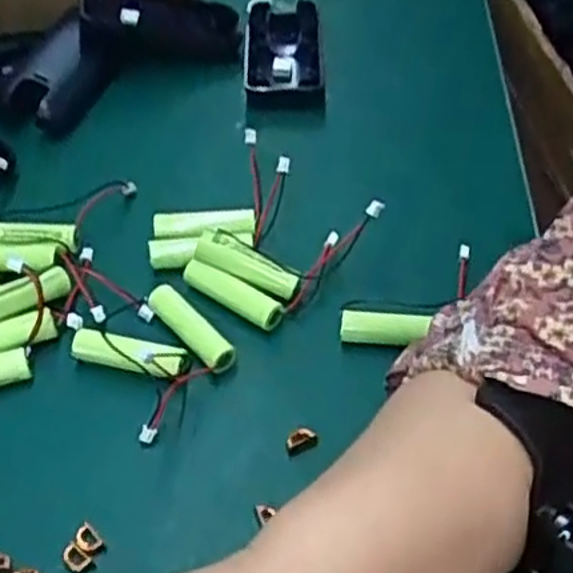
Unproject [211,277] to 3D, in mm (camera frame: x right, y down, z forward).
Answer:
(-35, -4, 395)

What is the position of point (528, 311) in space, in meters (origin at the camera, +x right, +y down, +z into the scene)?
(0.084, 0.009, 0.293)

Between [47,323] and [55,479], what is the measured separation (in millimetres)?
77

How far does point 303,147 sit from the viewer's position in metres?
0.473

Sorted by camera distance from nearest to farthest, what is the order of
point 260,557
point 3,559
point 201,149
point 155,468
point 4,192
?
point 260,557 → point 3,559 → point 155,468 → point 4,192 → point 201,149

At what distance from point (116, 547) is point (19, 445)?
6.6 centimetres

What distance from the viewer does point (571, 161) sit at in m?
0.471

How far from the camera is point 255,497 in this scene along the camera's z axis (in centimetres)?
33.3

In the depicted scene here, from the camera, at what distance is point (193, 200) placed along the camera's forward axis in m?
0.510

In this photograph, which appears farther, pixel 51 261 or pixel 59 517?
pixel 51 261

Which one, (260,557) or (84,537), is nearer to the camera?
(260,557)

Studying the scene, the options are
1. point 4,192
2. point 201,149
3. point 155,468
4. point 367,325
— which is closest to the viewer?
point 155,468

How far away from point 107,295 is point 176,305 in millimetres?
35

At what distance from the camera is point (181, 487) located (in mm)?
338

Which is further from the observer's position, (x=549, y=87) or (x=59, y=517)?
(x=549, y=87)

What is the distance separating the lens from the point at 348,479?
24.6 centimetres

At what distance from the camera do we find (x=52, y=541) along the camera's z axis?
1.037 feet

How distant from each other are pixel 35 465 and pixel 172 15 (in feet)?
1.057

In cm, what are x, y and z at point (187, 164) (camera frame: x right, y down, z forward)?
(-6.0, -7.3, 51.4)

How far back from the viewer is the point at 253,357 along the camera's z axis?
1.239 feet

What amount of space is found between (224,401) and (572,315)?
0.153 metres

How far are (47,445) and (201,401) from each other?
68 millimetres

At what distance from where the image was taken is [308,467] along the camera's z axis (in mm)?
340
